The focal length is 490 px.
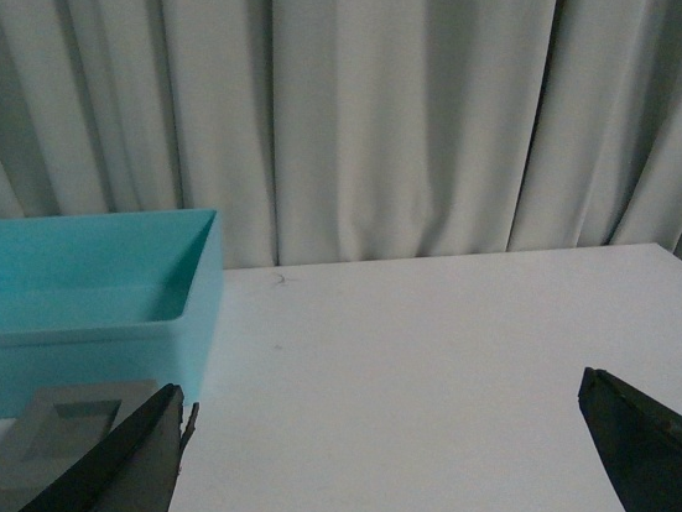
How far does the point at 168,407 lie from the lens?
0.295ft

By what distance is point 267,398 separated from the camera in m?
0.457

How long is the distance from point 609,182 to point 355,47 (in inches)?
15.37

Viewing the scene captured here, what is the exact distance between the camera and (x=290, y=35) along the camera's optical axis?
516mm

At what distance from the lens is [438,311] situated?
1.913 ft

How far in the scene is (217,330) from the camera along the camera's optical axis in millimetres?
548

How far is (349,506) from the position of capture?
36.0 centimetres

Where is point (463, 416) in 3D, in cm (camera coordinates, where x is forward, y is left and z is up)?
(44.0, -11.0, -14.4)

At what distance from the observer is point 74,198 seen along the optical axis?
588mm

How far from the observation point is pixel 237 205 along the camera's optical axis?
624 mm

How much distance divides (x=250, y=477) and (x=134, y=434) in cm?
33.9

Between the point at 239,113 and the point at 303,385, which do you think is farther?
the point at 239,113

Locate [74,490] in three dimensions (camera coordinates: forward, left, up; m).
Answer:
(0.067, 0.038, -0.033)

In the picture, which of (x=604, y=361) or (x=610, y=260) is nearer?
(x=604, y=361)

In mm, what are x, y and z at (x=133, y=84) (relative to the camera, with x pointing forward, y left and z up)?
(527, 224, 184)

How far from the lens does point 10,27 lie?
0.486m

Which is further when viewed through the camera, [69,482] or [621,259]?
[621,259]

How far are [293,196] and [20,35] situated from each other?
12.93 inches

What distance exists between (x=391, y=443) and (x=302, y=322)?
0.631 feet

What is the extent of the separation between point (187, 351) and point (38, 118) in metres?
0.329

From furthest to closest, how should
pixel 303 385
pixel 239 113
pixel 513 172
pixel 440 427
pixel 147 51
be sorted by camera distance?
pixel 513 172 > pixel 239 113 > pixel 147 51 > pixel 303 385 > pixel 440 427

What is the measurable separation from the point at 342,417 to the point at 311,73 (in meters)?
0.358

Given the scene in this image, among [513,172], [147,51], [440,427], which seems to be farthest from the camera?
[513,172]
